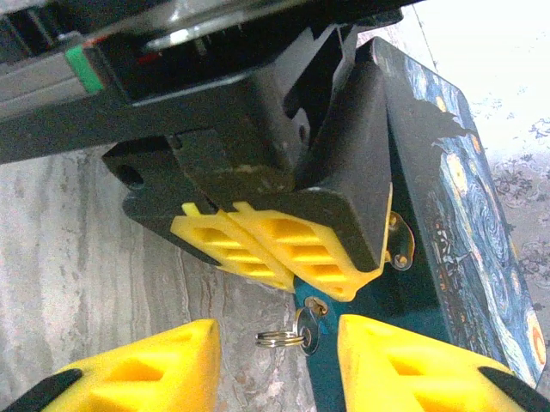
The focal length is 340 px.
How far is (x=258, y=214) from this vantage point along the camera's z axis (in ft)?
0.211

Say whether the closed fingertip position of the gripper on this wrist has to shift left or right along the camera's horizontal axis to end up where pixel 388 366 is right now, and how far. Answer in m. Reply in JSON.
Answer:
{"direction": "right", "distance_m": 0.021}

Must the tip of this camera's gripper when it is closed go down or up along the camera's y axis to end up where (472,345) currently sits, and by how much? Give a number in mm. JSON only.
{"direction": "down", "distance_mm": 18}

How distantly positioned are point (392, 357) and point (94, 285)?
95mm

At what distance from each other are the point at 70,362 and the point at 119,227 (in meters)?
0.045

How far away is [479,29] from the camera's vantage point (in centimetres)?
45.0

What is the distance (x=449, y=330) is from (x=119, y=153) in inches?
4.75

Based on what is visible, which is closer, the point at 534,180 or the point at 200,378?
the point at 200,378

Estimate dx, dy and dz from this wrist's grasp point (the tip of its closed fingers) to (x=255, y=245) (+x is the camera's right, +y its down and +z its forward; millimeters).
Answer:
(-6, -26, -11)

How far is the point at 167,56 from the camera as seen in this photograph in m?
0.055

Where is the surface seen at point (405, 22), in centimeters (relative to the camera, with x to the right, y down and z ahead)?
(16.8, -24.0, 43.3)

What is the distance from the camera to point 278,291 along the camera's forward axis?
0.166 m

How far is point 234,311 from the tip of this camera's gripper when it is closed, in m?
0.057

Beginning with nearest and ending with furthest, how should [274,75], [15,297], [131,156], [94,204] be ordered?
[274,75]
[131,156]
[15,297]
[94,204]

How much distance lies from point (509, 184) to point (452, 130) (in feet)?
1.172

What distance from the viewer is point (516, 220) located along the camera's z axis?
1.512ft

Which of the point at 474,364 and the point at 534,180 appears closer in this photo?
the point at 474,364

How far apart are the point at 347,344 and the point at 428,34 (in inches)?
21.32

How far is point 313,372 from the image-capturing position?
163mm

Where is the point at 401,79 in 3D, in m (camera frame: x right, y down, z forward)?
(0.056, -0.057, 0.149)

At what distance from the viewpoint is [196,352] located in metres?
0.071

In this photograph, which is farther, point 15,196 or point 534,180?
point 534,180

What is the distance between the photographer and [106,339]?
110 mm

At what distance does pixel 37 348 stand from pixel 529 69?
0.555 m

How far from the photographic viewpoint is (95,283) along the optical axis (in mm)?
112

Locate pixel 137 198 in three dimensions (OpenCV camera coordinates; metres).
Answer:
(-0.031, -0.002, 0.074)

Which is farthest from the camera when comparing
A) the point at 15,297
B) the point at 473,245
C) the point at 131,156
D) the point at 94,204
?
the point at 473,245
